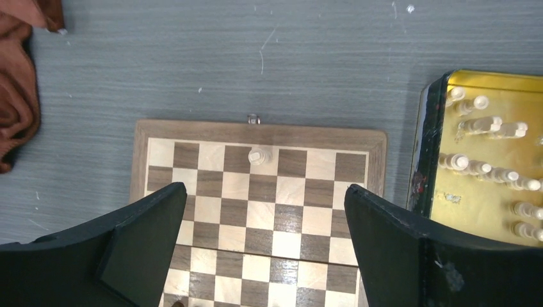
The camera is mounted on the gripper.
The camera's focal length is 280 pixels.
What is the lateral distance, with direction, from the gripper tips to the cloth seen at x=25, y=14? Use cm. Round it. left: 30
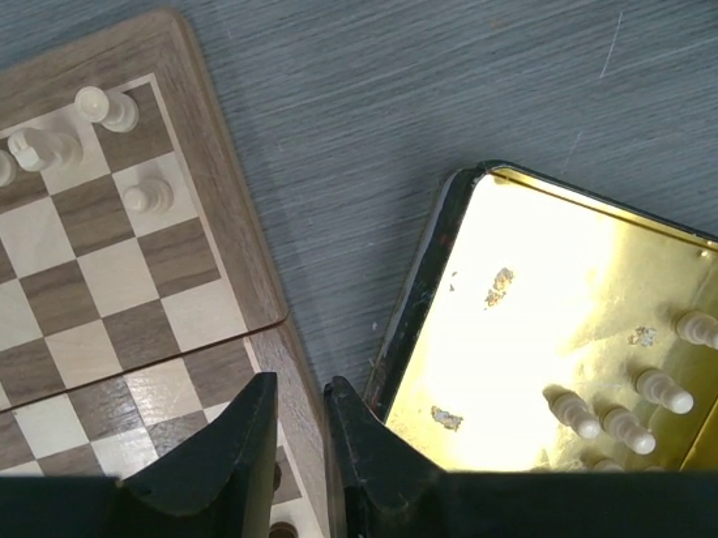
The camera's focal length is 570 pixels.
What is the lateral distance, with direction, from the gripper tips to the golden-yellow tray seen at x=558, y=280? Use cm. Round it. right: 13
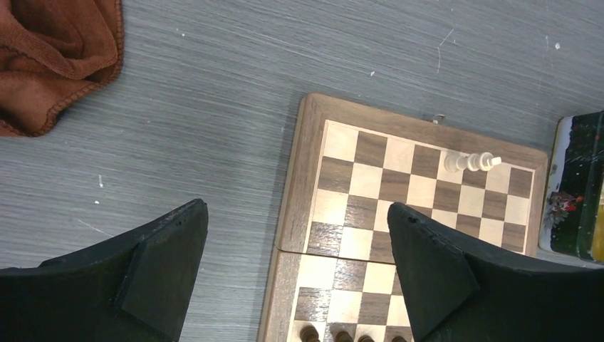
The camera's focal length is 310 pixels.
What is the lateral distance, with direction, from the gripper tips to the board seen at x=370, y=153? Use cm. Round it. right: 7
